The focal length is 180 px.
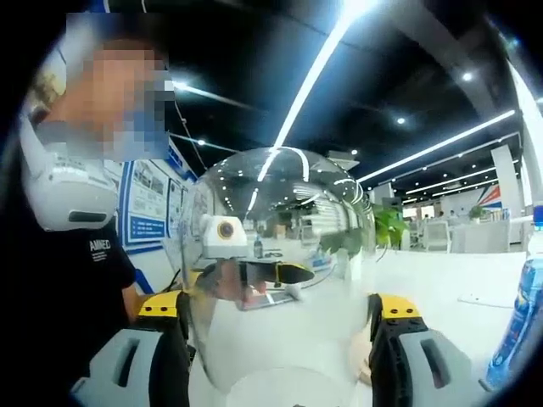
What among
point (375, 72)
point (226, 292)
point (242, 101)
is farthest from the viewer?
point (242, 101)

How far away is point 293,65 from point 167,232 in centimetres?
311.3

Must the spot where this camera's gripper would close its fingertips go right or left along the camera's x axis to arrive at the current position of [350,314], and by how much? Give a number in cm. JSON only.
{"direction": "right", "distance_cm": 2.6}

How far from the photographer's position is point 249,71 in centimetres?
179.8

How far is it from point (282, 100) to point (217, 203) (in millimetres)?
2794

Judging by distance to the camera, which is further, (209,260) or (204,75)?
(204,75)

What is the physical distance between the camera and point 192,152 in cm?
366.7

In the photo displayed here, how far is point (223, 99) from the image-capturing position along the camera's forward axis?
228.3cm

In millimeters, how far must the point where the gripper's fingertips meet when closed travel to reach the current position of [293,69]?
2451

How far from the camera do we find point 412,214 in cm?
453.4

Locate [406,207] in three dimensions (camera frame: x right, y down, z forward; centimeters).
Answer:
(416.7, -5.0, 477.5)

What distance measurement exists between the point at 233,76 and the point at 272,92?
62.2 centimetres

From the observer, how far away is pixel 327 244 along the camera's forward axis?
82 mm

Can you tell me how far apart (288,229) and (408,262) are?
990 millimetres

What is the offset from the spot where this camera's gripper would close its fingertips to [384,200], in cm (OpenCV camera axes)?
(233.0, -24.0, 335.1)

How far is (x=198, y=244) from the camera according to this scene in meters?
0.078

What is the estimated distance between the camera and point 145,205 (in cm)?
183.6

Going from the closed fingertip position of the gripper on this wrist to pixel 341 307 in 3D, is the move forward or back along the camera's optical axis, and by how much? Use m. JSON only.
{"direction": "back", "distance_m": 0.052}

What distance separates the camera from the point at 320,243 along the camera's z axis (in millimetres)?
81

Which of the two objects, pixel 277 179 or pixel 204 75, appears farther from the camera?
pixel 204 75

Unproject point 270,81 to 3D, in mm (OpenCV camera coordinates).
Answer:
(-117, -1727, 1992)

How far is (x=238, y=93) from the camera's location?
2.195 metres

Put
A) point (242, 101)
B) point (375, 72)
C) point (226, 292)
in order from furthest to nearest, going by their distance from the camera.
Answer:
1. point (242, 101)
2. point (375, 72)
3. point (226, 292)

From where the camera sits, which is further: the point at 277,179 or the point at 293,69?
the point at 293,69

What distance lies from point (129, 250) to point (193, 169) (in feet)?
10.498

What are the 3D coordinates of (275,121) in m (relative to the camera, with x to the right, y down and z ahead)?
(-0.061, -1.516, 2.860)

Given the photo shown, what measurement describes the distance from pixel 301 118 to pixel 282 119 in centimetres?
33.8
